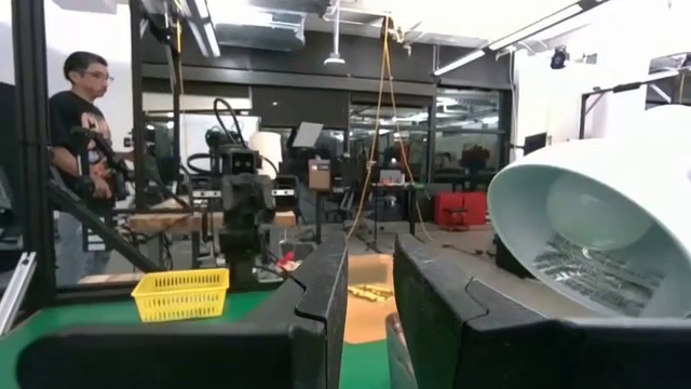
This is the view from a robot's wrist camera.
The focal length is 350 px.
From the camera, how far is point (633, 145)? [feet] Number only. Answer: 0.7
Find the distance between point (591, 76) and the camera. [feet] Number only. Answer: 13.9
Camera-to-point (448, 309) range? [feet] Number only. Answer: 0.2
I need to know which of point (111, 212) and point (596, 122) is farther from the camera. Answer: point (596, 122)
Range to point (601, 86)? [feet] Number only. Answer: 12.7
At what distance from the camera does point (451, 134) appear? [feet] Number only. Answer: 17.7
